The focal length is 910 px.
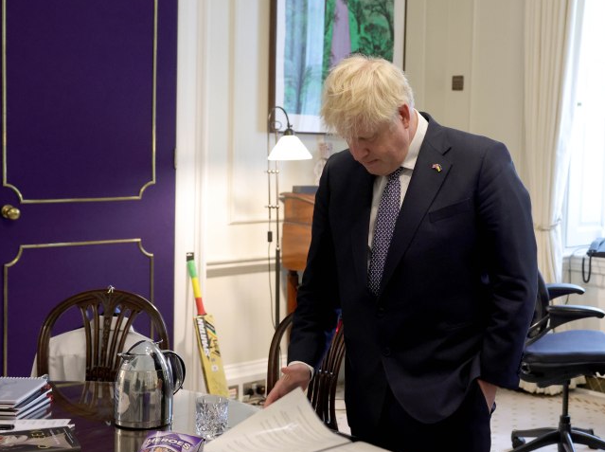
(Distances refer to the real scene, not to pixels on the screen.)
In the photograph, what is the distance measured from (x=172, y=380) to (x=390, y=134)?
0.74 metres

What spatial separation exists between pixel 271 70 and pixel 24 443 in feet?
10.7

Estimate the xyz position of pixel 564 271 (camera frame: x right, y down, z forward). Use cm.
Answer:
(145, 25, 497)

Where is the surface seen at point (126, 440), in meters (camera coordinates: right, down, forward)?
(-0.36, 0.44, 1.89)

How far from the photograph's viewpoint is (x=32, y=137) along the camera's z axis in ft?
12.6

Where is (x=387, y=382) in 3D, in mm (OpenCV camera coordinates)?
(188, 345, 2011)

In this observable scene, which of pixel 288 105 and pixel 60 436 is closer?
pixel 60 436

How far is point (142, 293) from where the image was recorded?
4256mm

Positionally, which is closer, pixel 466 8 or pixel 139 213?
pixel 139 213

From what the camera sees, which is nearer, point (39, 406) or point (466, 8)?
point (39, 406)

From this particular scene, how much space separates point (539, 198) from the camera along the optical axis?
15.8ft

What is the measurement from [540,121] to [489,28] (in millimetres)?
698

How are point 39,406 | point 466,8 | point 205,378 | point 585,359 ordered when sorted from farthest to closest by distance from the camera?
point 466,8
point 205,378
point 585,359
point 39,406

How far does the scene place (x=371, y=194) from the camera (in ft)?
6.89

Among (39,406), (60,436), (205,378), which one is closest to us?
(60,436)

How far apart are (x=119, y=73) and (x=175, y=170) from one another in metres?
0.52

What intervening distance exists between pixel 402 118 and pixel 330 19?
3041mm

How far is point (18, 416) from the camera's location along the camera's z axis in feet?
6.50

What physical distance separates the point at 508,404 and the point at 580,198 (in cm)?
119

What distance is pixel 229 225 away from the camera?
15.1 ft

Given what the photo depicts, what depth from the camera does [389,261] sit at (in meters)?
2.00

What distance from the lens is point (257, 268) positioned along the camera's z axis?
4.75 m

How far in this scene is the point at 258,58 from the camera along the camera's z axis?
4.66 metres
